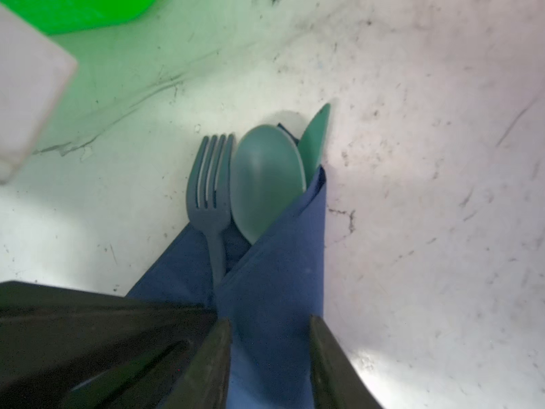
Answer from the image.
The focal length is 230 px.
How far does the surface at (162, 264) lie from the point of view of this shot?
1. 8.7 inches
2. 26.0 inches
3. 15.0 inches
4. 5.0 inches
4.
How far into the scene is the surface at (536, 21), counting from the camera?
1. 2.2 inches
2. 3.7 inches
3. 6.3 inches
2.
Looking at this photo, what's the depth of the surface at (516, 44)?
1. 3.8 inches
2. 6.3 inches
1.
